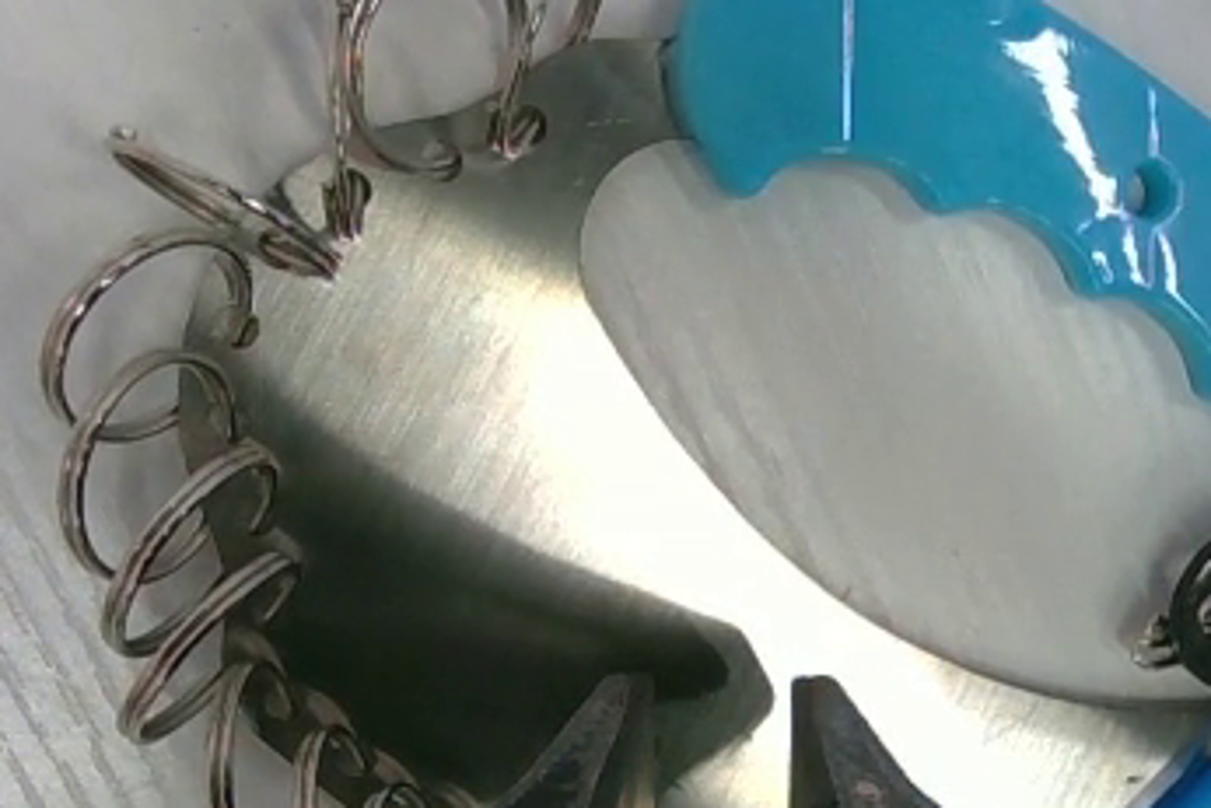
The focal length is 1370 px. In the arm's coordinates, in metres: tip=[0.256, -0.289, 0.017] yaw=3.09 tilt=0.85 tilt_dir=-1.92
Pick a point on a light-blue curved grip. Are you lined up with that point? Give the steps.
Light-blue curved grip: pixel (834, 40)
Spot straight below the gripper: (694, 692)
Error right in the picture ≈ 0.016 m
Error up in the picture ≈ 0.073 m
Picture right, in the arm's axes = (cos(yaw), sin(yaw)) = (cos(3.09), sin(3.09)) = (-0.999, 0.052)
Picture up, in the arm's axes = (-sin(yaw), cos(yaw)) = (-0.052, -0.999)
Move = error right * picture right + error up * picture up = 0.016 * (-0.999, 0.052) + 0.073 * (-0.052, -0.999) = (-0.020, -0.072) m
New position = tip + move = (0.256, -0.289) + (-0.020, -0.072) = (0.236, -0.361) m
Distance to move = sqrt((-0.020)^2 + (-0.072)^2) = 0.075 m
Lined up (within 0.02 m)? 0.075 >= 0.02, so no
